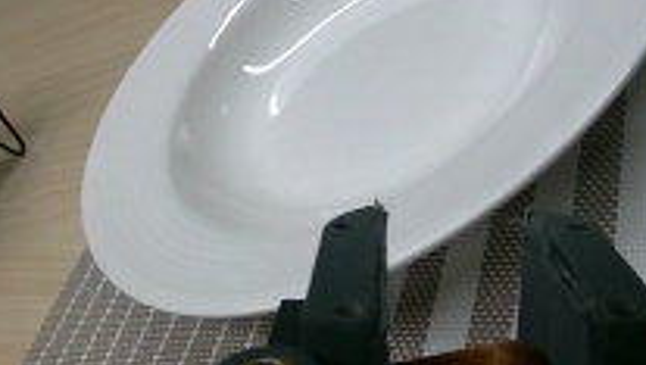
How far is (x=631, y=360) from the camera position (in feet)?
0.222

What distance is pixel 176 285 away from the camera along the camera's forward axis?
185mm

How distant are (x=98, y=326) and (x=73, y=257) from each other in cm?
5.3

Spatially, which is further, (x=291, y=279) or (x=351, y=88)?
(x=351, y=88)

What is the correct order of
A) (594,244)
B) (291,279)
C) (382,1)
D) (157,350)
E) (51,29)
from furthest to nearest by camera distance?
(51,29)
(382,1)
(157,350)
(291,279)
(594,244)

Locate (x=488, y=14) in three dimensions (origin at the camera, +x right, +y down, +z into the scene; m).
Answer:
(0.056, -0.057, 0.229)

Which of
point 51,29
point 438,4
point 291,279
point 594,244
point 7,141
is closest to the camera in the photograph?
point 594,244

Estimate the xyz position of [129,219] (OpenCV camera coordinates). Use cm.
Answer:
(-6.0, 1.2, 22.0)

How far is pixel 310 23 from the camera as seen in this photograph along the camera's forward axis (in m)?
0.283

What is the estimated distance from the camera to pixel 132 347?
236 mm

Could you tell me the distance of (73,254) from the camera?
300mm

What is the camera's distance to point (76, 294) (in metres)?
0.278

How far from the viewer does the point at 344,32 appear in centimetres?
27.3

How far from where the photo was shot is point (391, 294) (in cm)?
18.5

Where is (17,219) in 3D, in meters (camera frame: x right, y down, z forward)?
(-0.150, 0.019, 0.352)

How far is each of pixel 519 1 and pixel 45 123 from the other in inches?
11.66

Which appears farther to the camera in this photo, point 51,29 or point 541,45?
point 51,29

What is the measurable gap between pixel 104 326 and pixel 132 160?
0.062 metres

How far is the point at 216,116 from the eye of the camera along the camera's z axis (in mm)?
266

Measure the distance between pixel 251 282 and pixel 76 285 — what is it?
0.454 feet

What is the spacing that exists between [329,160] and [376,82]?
0.115ft

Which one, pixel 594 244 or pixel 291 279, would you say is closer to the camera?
pixel 594 244

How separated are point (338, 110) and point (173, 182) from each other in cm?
6.2
